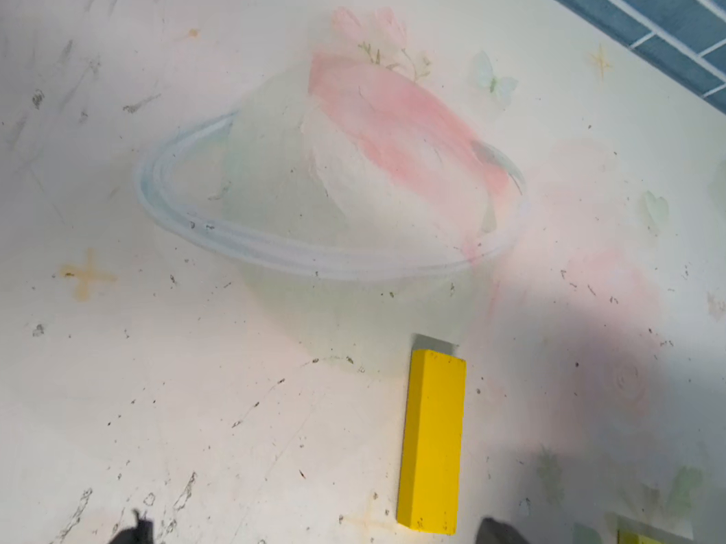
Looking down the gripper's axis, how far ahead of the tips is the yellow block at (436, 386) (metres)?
0.144 metres

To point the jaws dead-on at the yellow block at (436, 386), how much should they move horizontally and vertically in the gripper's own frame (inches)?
right: 2.7 inches, then down: 3.5 inches

